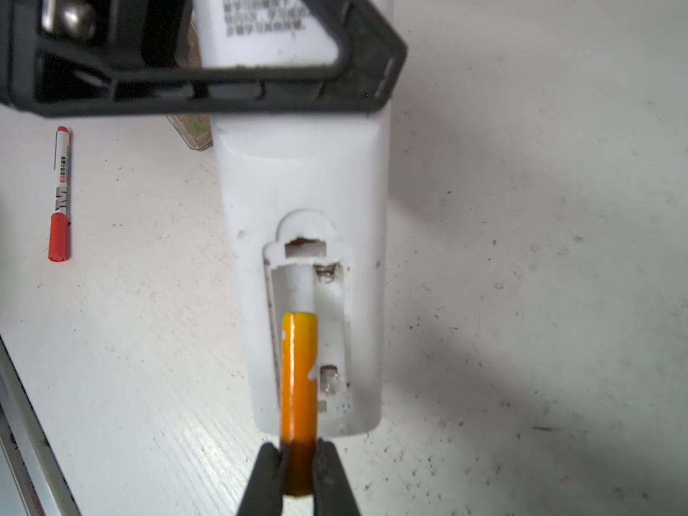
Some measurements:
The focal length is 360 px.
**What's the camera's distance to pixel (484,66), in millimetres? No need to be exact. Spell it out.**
two hundred seventy-two millimetres

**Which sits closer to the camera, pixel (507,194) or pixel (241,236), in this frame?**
pixel (241,236)

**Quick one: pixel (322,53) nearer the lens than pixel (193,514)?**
yes

